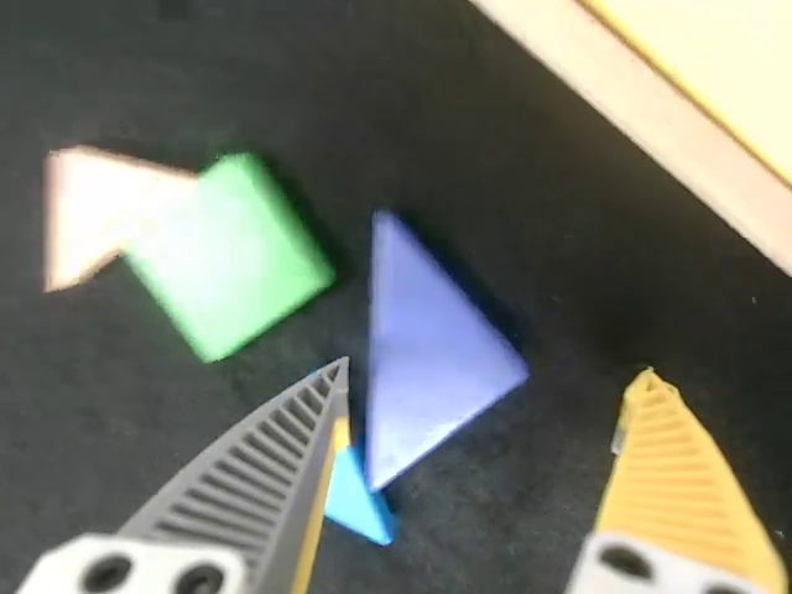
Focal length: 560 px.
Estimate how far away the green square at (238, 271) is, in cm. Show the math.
Real span ~ 3.4 cm
Opposite edges: (188, 204), (275, 321)
Span in the image = sqrt((275 - 188)**2 + (321 - 204)**2) = 146 px
Depth = focal length * real span / span in the image = 560 * 3.4 / 146 = 13.0 cm
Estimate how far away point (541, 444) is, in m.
0.135
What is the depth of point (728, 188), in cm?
11.4
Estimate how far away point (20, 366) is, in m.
0.158
